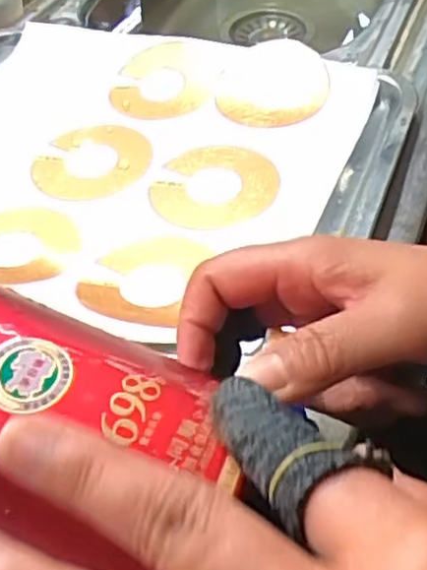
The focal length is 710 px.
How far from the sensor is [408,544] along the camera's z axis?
153mm

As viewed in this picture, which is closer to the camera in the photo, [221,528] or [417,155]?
[221,528]

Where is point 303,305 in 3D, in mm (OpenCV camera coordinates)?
(34, 7, 273)

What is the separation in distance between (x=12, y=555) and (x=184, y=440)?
2.41 inches

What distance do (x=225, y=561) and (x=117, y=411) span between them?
0.072m

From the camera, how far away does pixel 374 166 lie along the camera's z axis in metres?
0.434

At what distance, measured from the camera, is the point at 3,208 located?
1.504 feet

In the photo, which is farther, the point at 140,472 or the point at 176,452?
the point at 176,452

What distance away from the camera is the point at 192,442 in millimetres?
214

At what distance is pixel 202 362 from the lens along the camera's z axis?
0.909 ft

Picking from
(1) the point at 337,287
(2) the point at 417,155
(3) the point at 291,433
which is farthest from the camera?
(2) the point at 417,155

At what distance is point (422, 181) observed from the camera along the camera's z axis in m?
0.437

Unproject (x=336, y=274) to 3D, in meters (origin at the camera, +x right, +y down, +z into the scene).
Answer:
(0.044, -0.004, 0.256)

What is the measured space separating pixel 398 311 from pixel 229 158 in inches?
10.29

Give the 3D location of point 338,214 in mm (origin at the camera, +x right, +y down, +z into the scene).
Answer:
(75, -43, 423)

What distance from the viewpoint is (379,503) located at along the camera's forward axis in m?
0.168

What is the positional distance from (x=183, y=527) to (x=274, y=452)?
0.042 meters

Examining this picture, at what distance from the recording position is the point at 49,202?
1.527 ft

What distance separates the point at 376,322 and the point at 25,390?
0.112 meters

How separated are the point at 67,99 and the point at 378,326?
385 millimetres

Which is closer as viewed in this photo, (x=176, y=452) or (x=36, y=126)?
(x=176, y=452)

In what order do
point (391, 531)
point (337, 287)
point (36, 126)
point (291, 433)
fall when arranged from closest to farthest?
point (391, 531)
point (291, 433)
point (337, 287)
point (36, 126)

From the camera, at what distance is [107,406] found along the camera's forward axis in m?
0.217
